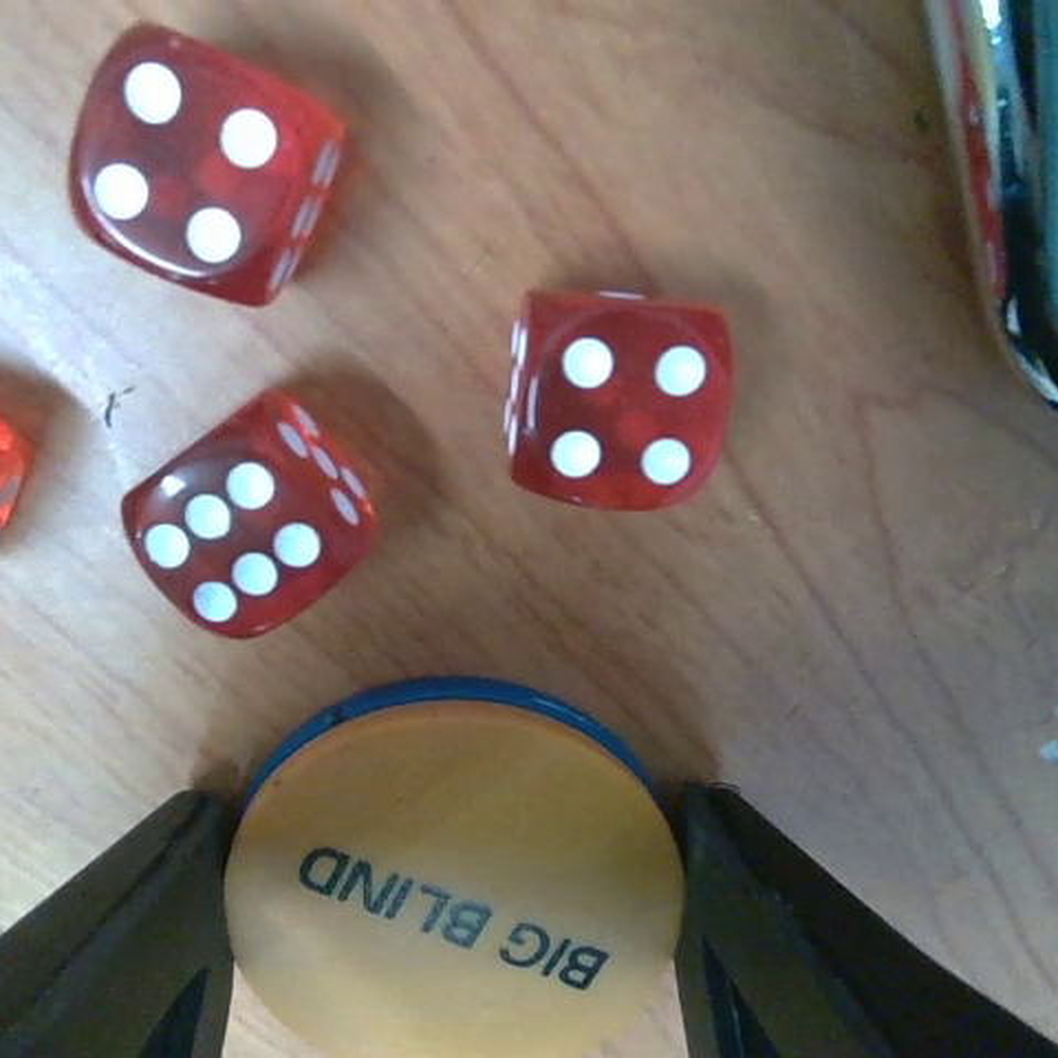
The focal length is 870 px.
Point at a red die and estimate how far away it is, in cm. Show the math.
Pixel: (203, 164)
Endpoints: (156, 271), (241, 60)
Apparent size = sqrt((241 - 156)^2 + (271 - 60)^2) = 227 px
Real size ≈ 1.5 cm
Distance = focal length * real size / apparent size = 870 * 1.5 / 227 = 5.7 cm
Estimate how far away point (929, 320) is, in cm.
7.8
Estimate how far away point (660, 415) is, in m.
0.065
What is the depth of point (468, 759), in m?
0.084
